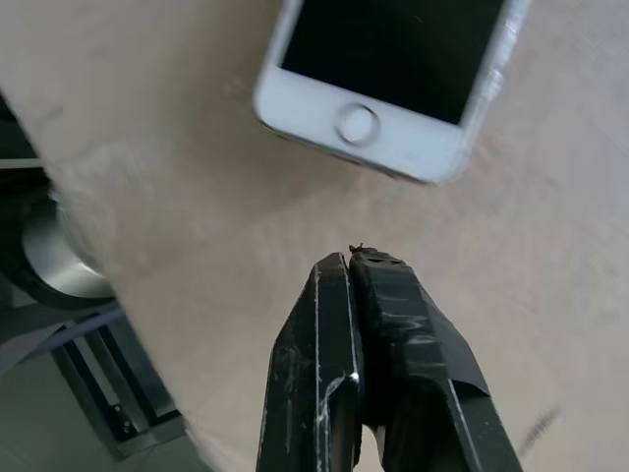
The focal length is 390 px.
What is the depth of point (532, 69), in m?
0.117
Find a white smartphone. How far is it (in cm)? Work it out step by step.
Location: (383, 83)
Opposite edges: (275, 28), (489, 98)
Size in pixels = sqrt((489 - 275)^2 + (98 - 28)^2) = 225 px
Real size: about 5.8 cm
Depth = focal length * real size / size in pixels = 390 * 5.8 / 225 = 10.1 cm
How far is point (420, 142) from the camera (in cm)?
9.9
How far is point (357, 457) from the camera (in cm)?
6.3
